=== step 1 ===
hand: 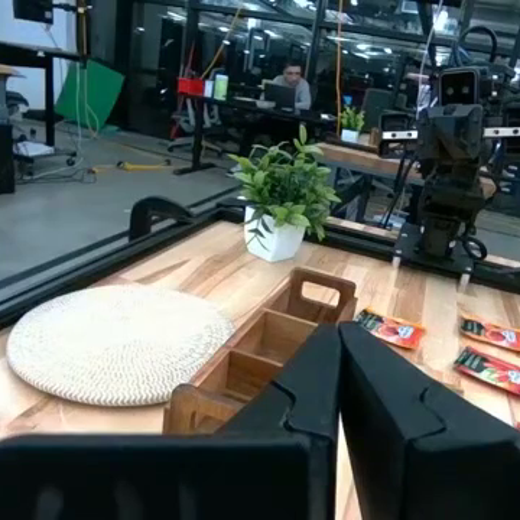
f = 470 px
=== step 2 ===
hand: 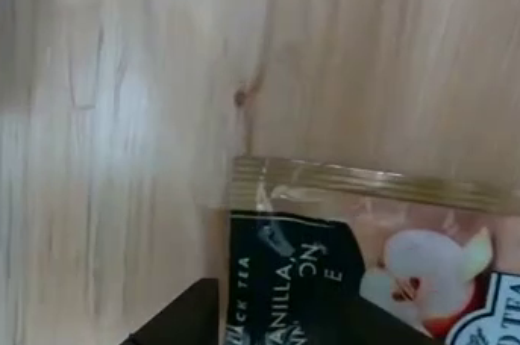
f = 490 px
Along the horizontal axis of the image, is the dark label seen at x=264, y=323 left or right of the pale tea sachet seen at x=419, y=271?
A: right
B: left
B
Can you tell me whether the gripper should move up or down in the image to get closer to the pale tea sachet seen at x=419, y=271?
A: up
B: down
A
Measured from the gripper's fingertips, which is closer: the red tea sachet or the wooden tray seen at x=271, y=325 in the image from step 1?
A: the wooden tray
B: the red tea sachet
A
